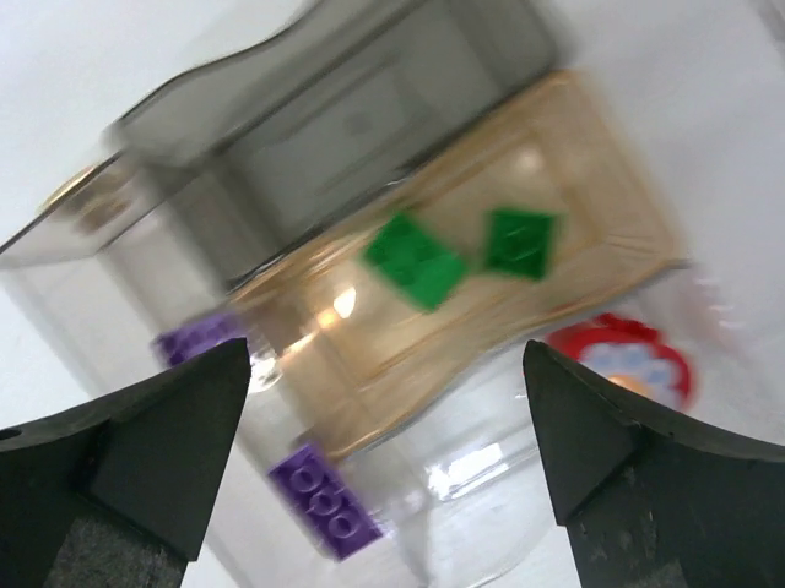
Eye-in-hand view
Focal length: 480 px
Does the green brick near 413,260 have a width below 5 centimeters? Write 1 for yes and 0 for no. 1
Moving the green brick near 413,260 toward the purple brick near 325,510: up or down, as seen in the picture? down
